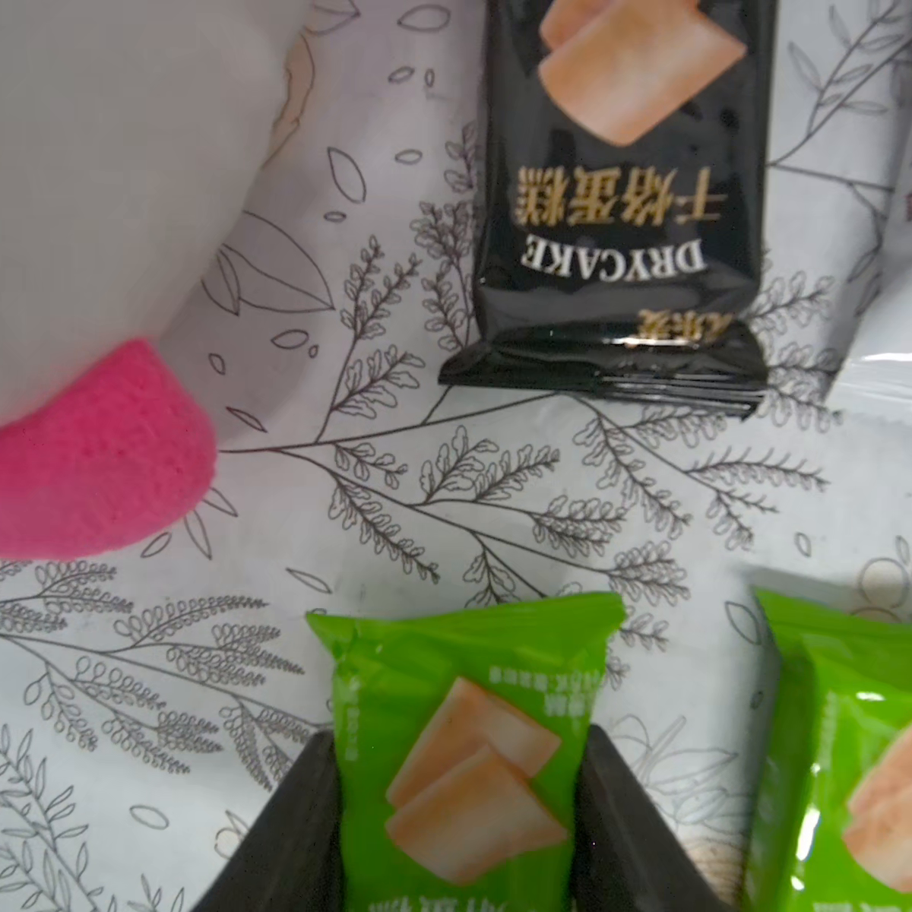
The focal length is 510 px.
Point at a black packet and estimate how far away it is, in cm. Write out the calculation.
Pixel: (619, 245)
Edge pixels: (482, 178), (762, 208)
Size in the image = √((762 - 482)² + (208 - 178)²) = 282 px
Physical size ≈ 4.3 cm
Distance from the camera = focal length × physical size / size in the image = 510 × 4.3 / 282 = 7.8 cm
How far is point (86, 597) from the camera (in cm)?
9.7
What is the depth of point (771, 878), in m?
0.093
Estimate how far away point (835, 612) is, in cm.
9.4
